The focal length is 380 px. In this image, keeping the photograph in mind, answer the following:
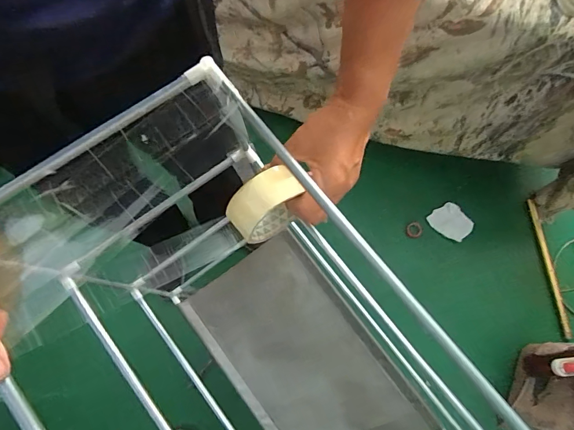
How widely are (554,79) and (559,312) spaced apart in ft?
2.609

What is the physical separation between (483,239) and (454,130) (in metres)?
0.540

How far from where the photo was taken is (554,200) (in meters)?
0.967

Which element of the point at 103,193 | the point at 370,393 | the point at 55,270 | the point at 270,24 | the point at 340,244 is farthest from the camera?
the point at 340,244

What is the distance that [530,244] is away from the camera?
122.4 cm

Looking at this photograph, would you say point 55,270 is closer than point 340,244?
Yes

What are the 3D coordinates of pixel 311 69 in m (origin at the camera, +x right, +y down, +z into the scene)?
(0.063, -0.350, 0.935)

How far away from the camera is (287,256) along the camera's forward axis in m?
0.827

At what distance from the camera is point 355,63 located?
1.241 feet

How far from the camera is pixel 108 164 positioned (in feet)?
1.104

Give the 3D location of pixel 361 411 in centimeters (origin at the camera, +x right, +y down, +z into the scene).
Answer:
(15.1, 39.3, 73.9)

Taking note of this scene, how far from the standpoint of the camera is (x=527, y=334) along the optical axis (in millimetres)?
1157

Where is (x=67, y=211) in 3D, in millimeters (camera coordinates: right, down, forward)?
(-177, -2, 332)

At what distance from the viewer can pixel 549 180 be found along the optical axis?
1.162 metres

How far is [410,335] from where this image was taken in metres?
1.048

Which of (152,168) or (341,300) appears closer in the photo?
(152,168)

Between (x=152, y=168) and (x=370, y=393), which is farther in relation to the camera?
(x=370, y=393)

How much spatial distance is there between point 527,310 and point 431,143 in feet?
2.159

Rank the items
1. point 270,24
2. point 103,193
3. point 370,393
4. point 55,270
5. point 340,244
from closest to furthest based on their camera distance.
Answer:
1. point 103,193
2. point 55,270
3. point 370,393
4. point 270,24
5. point 340,244

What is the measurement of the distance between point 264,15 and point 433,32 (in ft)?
1.179

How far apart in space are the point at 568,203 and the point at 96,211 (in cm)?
108.3

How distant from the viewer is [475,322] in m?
1.249

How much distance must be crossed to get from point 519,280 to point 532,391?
347mm
